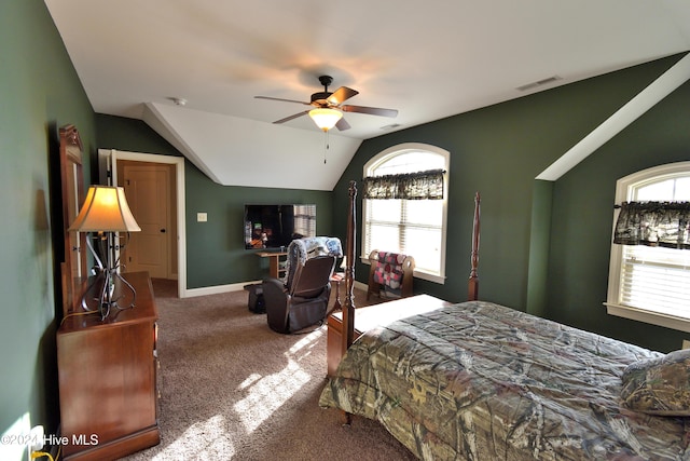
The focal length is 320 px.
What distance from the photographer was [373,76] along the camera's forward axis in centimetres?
286

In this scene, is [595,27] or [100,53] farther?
[100,53]

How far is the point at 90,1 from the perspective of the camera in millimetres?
1872

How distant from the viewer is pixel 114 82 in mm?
3146

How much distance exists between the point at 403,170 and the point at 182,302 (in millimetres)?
3882

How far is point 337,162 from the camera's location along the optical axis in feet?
19.3

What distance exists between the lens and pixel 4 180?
128cm

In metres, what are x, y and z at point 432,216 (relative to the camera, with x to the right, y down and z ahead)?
(1.26, -0.20, 4.61)

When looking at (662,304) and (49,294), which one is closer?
(49,294)

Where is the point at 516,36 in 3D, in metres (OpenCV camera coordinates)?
(1.15, -1.30, 2.16)

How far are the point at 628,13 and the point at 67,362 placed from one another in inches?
147

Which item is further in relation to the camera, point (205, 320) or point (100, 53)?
point (205, 320)

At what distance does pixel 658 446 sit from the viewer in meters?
1.22

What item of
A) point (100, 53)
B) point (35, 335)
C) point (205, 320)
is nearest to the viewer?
point (35, 335)

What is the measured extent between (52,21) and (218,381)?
9.23 ft

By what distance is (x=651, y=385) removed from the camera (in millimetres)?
1416

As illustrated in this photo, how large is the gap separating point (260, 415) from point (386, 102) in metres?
3.20

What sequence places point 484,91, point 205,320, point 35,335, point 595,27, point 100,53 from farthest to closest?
point 205,320 → point 484,91 → point 100,53 → point 595,27 → point 35,335

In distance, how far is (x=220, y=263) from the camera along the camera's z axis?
5387mm

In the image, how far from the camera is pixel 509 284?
356 centimetres

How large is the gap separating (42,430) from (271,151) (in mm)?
4164

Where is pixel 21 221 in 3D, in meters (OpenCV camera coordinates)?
(-1.45, -0.04, 1.45)

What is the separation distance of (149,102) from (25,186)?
2.72 metres
